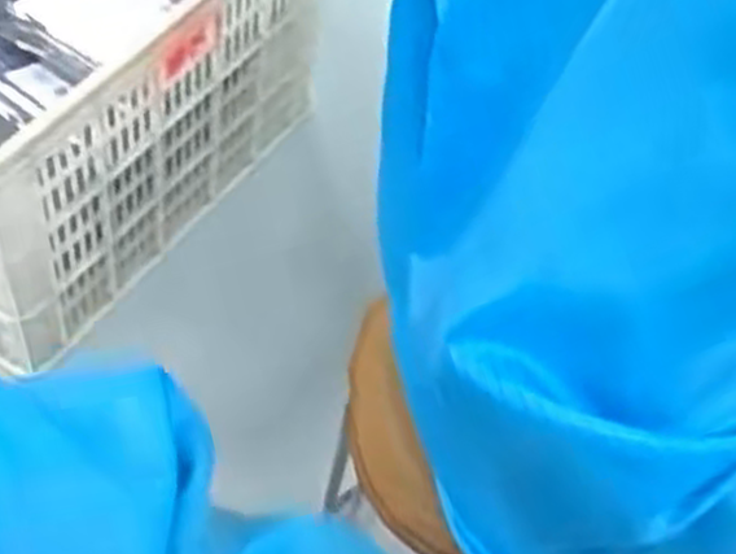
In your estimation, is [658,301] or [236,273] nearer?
[658,301]

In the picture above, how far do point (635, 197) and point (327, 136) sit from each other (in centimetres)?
121.8

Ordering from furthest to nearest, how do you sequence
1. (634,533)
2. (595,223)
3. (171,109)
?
1. (171,109)
2. (634,533)
3. (595,223)

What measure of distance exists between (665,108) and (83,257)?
3.193ft

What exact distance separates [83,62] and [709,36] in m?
1.028

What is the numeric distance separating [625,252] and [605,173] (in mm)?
28

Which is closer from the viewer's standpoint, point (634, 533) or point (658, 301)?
point (658, 301)

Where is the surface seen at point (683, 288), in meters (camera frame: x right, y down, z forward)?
(0.099, 0.004, 0.358)

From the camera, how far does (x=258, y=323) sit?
5.218ft

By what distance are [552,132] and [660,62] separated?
0.040 metres

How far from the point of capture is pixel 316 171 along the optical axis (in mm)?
1540

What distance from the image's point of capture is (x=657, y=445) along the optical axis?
372mm

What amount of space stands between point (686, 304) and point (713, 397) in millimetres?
35

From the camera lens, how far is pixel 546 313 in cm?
37.1

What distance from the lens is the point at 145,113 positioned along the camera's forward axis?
1.163 m

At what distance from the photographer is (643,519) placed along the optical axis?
1.285 ft

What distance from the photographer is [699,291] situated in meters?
0.358

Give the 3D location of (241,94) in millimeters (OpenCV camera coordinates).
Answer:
(-176, -250, 1398)

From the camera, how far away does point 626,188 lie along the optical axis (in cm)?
34.3

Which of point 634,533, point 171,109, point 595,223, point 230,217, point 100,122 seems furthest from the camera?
point 230,217

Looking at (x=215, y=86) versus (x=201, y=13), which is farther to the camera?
(x=215, y=86)

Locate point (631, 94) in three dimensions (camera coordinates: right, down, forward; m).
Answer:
(0.077, -0.055, 0.336)

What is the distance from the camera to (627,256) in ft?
1.162
